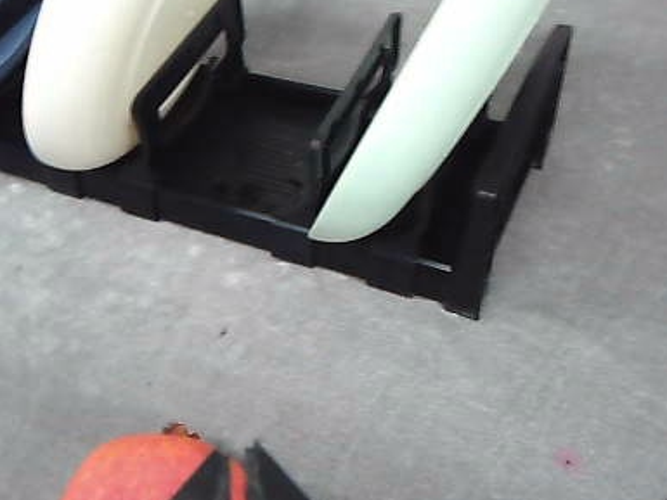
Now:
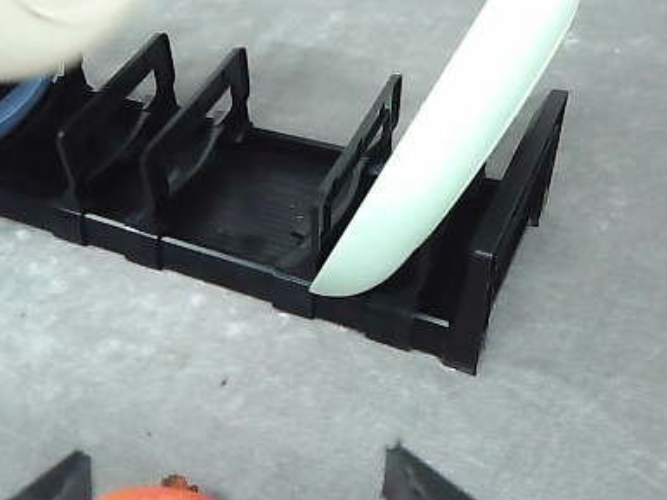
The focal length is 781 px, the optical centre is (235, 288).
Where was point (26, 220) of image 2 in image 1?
[20, 173]
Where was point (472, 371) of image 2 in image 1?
[474, 315]
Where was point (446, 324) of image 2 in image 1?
[448, 269]
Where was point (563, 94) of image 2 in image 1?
[567, 32]
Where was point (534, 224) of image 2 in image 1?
[537, 166]
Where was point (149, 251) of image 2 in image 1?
[146, 202]
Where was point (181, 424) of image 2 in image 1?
[180, 374]
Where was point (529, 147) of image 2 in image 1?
[531, 88]
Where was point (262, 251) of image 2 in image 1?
[260, 199]
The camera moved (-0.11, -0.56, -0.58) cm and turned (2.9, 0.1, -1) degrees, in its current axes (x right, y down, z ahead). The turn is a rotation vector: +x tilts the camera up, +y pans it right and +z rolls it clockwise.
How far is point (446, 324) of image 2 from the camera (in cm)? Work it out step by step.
In image 1: (448, 269)
Lens distortion: small
With the camera's turn undone = (448, 269) rotated by (-2.9, -0.1, 1) degrees = (447, 312)
Parallax in y = 312 - 324 = -12 px
Pixels from centre = 312 - 288 = 24 px
Depth = (focal length * move down - pixels from centre * move ahead) / parallax = (781 * (-0.56) - 24 * (-0.58)) / (-12) = (-437.36 - (-13.92)) / (-12) = -423.44 / (-12) = 35.3 cm
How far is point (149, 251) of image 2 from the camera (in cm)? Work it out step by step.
In image 1: (146, 202)
Lens distortion: small
With the camera's turn undone = (146, 202) rotated by (-2.9, -0.1, 1) degrees = (146, 240)
Parallax in y = 240 - 251 = -11 px
Pixels from centre = 240 - 288 = -48 px
Depth = (focal length * move down - pixels from centre * move ahead) / parallax = (781 * (-0.56) - (-48) * (-0.58)) / (-11) = (-437.36 - 27.84) / (-11) = -465.2 / (-11) = 42.3 cm
